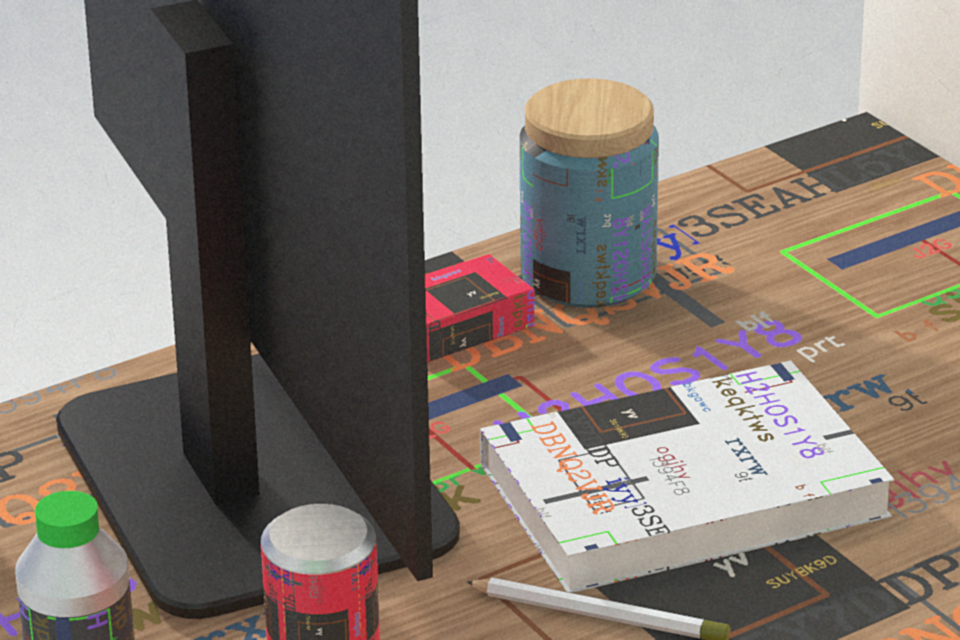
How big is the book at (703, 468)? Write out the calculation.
Physical size ≈ 19.0 cm
Edge pixels: (513, 513), (853, 433)
Size in the image = √((853 − 513)² + (513 − 433)²) = 349 px
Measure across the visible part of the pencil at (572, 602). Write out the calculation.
Physical size ≈ 14.1 cm
Edge pixels: (467, 582), (729, 634)
Size in the image = √((729 − 467)² + (634 − 582)²) = 267 px
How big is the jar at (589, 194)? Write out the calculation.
Physical size ≈ 13.5 cm
Edge pixels: (589, 78), (589, 307)
Size in the image = 307 − 78 = 229 px
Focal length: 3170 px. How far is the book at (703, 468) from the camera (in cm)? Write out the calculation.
Depth = focal length × physical size ÷ size in the image = 3170 × 19.0 ÷ 349 = 172.6 cm
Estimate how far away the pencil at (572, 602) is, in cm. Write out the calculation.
Depth = focal length × physical size ÷ size in the image = 3170 × 14.1 ÷ 267 = 167.4 cm
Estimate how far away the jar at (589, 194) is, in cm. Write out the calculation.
Depth = focal length × physical size ÷ size in the image = 3170 × 13.5 ÷ 229 = 186.9 cm
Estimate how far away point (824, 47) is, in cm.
404.4
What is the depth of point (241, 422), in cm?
167.6
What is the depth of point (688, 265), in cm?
192.5
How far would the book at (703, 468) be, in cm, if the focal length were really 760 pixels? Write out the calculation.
Depth = focal length × physical size ÷ size in the image = 760 × 19.0 ÷ 349 = 41.4 cm
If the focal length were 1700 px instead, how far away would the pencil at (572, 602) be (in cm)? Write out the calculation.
Depth = focal length × physical size ÷ size in the image = 1700 × 14.1 ÷ 267 = 89.8 cm
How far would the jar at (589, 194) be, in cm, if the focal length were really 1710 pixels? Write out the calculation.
Depth = focal length × physical size ÷ size in the image = 1710 × 13.5 ÷ 229 = 100.8 cm
